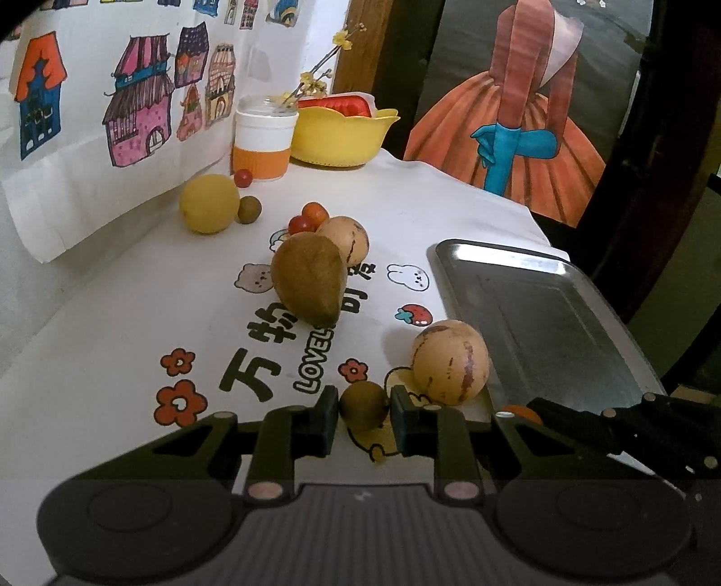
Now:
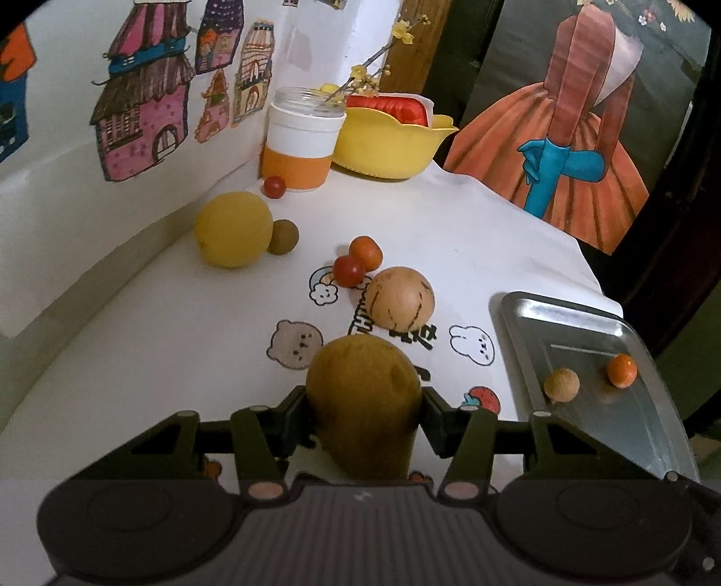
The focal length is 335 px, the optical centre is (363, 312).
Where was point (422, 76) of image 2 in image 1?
[370, 76]
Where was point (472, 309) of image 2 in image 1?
[410, 254]
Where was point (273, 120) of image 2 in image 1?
[239, 123]
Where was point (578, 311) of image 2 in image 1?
[516, 253]
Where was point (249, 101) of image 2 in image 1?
[217, 108]
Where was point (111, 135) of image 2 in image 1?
[116, 132]
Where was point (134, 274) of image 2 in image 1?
[132, 243]
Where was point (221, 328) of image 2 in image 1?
[200, 270]
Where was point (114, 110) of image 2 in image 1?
[118, 114]
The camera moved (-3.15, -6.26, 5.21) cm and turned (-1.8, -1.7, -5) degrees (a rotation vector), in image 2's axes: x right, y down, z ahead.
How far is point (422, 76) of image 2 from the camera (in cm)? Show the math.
Same point in image 1: (370, 76)
Lens distortion: too large to triangulate
Estimated depth ≈ 46.6 cm
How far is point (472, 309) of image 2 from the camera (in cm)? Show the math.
Same point in image 1: (410, 254)
Lens distortion: small
Corrected for the turn = (410, 254) rotated by (1.8, 1.7, 5) degrees = (426, 248)
Disparity in y = 248 − 309 = -61 px
Pixels from centre = 248 − 312 = -64 px
Depth = (focal length × move down − pixels from centre × move ahead) / disparity = (335 × (-6.26) − (-64) × 5.21) / (-61) = (-2097.1 − (-333.44)) / (-61) = -1763.66 / (-61) = 28.9 cm
